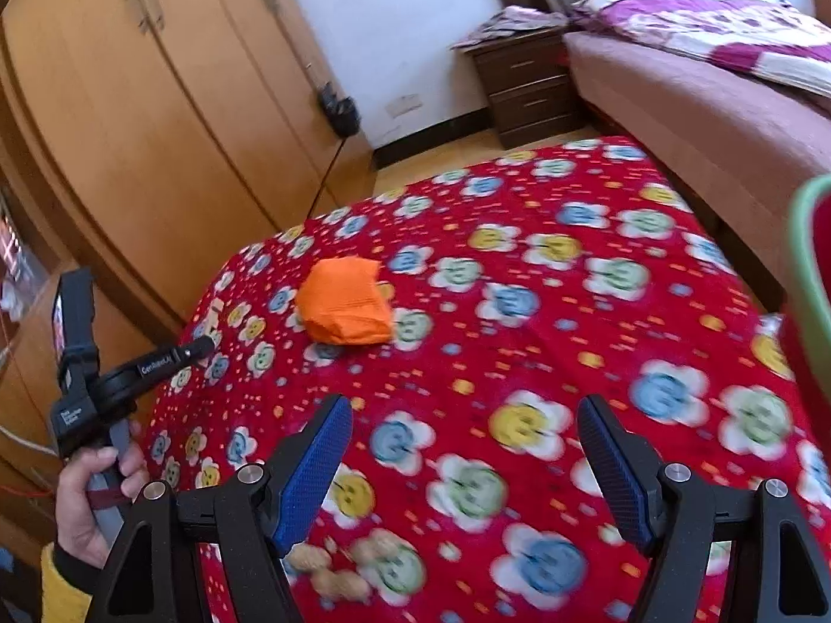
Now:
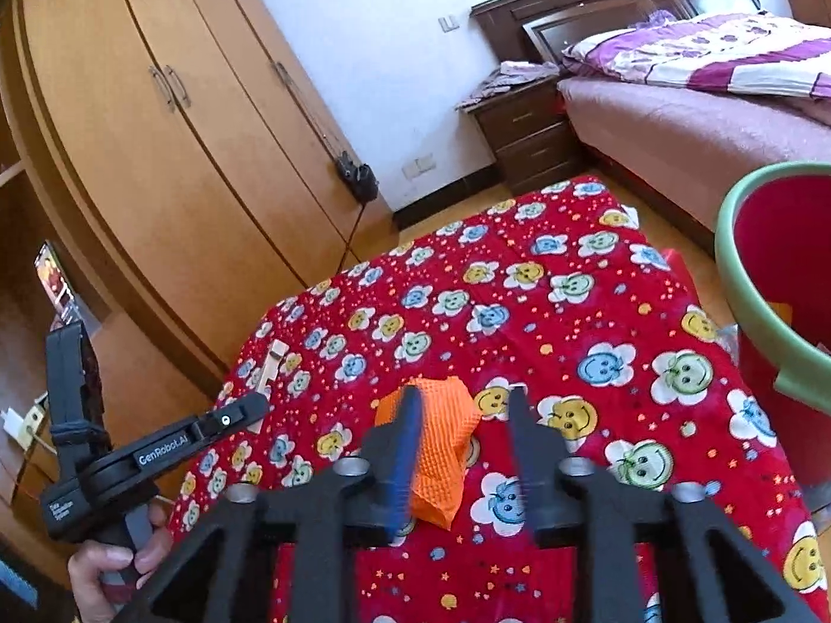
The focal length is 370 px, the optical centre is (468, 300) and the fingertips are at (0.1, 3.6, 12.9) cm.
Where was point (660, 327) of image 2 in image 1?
[728, 349]
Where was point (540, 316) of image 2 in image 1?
[578, 310]
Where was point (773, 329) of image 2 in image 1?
out of view
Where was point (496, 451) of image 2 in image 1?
[528, 496]
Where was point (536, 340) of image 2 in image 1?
[574, 344]
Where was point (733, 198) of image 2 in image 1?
[802, 202]
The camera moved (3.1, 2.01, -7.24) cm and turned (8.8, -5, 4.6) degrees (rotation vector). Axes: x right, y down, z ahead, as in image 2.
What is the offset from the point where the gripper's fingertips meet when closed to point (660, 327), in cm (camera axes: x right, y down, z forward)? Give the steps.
In image 1: (728, 349)
Lens distortion: too large to triangulate
Depth ≈ 21.0 cm
Right of the camera ≈ 12.1 cm
Down from the camera ≈ 1.6 cm
From the fingertips = (right, down, depth) - fingertips = (12.1, 1.6, 21.0) - (0.1, 3.6, 12.9) = (12.0, -2.0, 8.1) cm
Would closing now pinch that exact spot? no
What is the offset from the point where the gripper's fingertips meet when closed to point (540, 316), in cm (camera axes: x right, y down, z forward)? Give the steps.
In image 1: (578, 310)
Lens distortion: small
With the camera's turn undone = (578, 310) rotated by (-8.8, 5, -4.6) degrees = (619, 358)
Parallax in x = 619 - 540 = 79 px
Pixels from centre = 619 - 468 = 151 px
Depth = (focal length · move right - pixels from centre · move ahead) / parallax = (370 · 3.1 - 151 · (-7.24)) / 79 = (1147 - (-1093.24)) / 79 = 2240.24 / 79 = 28.4 cm
Right of the camera = (x - centre x) · depth / focal length = (540 - 468) · 28.4 / 370 = 5.5 cm
Down from the camera = (y - centre y) · depth / focal length = (316 - 300) · 28.4 / 370 = 1.2 cm
From the fingertips = (right, down, depth) - fingertips = (5.5, 1.2, 28.4) - (0.1, 3.6, 12.9) = (5.4, -2.4, 15.5) cm
Would closing now pinch that exact spot? no
